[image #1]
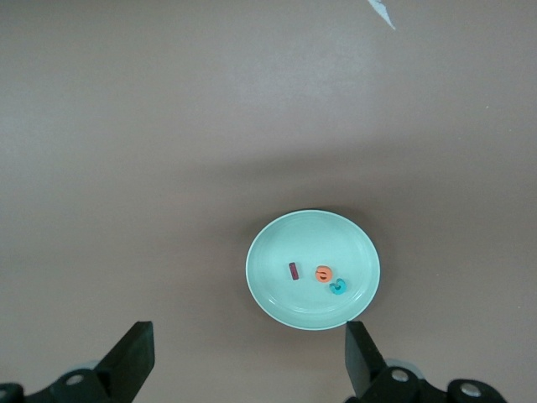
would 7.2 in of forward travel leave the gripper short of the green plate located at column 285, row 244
Yes.
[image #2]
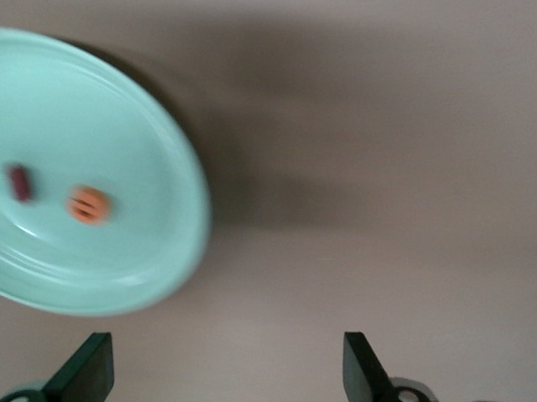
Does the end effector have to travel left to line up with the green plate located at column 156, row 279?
Yes.
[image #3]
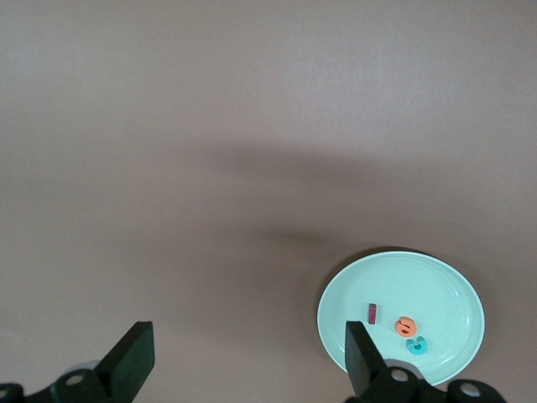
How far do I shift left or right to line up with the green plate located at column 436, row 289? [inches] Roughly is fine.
Right: 9 in.
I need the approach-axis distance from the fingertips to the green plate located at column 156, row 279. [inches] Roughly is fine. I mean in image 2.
5 in.
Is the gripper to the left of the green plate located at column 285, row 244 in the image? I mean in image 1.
Yes.
